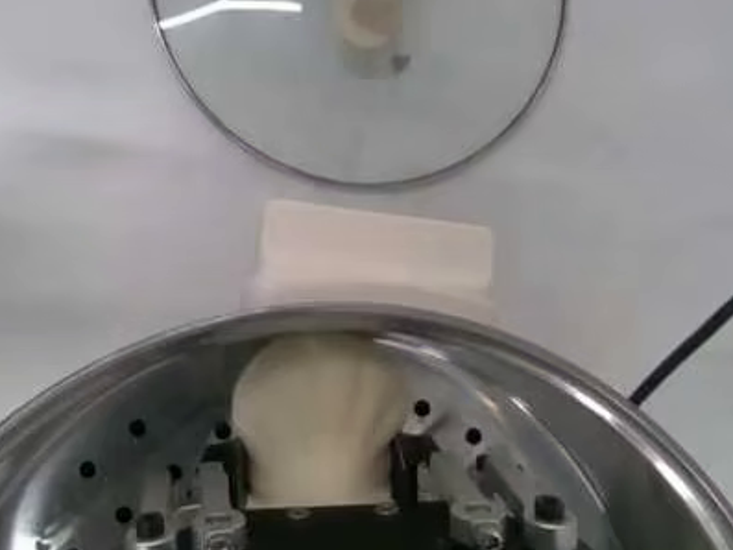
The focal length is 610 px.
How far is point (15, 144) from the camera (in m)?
0.385
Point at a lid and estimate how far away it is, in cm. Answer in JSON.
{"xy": [364, 65], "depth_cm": 38.7}
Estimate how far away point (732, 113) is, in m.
0.417
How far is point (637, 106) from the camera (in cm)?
41.0
